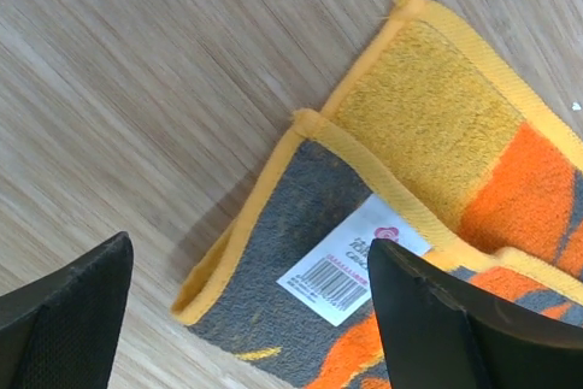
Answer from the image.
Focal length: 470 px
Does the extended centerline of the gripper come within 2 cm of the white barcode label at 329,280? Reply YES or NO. NO
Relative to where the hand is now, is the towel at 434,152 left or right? right
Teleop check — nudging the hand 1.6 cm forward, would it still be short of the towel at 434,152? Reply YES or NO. YES
